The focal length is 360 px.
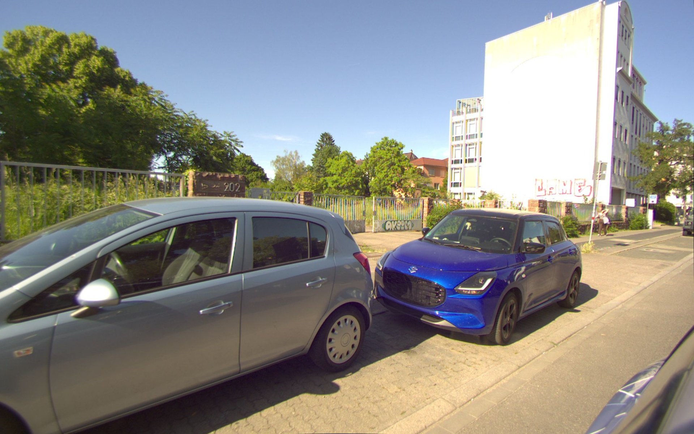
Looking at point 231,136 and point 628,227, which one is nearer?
point 231,136

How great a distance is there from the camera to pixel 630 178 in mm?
46456

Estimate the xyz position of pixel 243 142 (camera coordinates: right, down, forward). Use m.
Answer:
(-4.60, -3.14, 16.62)

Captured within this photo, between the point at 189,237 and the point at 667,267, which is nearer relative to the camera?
the point at 189,237

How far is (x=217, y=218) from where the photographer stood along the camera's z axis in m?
2.55

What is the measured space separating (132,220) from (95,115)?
1301 cm

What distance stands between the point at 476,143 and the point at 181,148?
164 ft

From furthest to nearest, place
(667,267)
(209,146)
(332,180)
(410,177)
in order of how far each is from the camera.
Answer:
(332,180) → (410,177) → (209,146) → (667,267)

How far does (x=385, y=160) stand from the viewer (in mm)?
63318

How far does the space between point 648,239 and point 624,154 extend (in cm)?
2723

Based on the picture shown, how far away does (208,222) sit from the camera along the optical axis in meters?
2.48

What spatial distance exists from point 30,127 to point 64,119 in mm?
1177

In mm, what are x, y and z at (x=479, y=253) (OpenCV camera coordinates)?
(1651, 469, 4331)

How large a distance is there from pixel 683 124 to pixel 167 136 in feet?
161

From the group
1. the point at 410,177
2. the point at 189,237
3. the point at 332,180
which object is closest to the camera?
the point at 189,237

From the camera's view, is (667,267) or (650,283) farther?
(667,267)

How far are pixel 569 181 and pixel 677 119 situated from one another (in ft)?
44.0

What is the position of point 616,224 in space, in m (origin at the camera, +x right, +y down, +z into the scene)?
(19.06, 0.80, 24.97)

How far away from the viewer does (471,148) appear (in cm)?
5626

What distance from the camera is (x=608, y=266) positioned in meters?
9.65

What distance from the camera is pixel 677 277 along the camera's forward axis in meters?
8.53

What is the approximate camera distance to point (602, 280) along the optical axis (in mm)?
7780

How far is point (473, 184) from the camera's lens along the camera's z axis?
2184 inches
